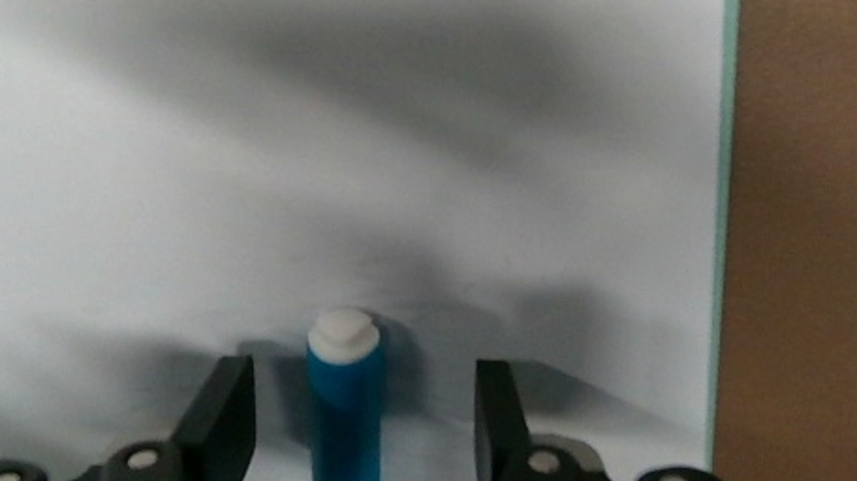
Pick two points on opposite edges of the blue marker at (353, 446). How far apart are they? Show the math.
True size ≈ 1.5 cm
Edge pixels: (311, 446), (380, 446)
Size in the image = 380 - 311 = 69 px
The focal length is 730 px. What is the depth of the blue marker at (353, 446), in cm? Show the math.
Depth = focal length · true size / size in the image = 730 · 1.5 / 69 = 15.9 cm
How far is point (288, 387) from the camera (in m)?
0.167
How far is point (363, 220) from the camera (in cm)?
15.5
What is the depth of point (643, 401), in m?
0.165
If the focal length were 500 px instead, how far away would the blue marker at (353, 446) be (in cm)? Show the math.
Depth = focal length · true size / size in the image = 500 · 1.5 / 69 = 10.9 cm
